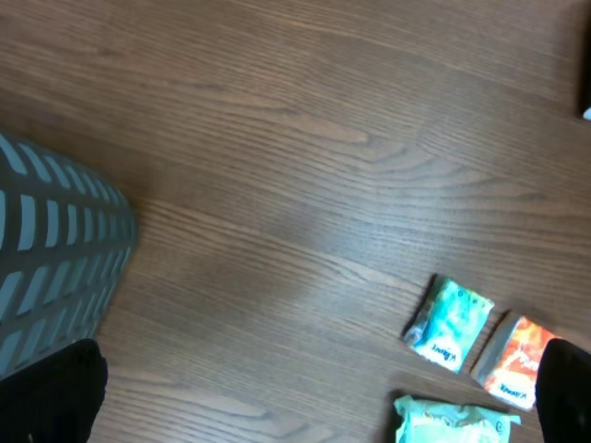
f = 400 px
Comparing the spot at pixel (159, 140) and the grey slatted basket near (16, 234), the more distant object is the spot at pixel (159, 140).
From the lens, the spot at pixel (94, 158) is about 15.2 inches away.
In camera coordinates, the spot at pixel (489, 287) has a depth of 15.2 inches.
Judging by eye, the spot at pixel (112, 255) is 11.9 inches from the camera.
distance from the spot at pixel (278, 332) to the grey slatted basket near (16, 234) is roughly 10.1 inches
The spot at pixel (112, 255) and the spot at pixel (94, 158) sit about 5.3 inches from each other.
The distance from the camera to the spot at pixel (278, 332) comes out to 15.1 inches.
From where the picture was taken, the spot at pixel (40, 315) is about 8.5 inches away.
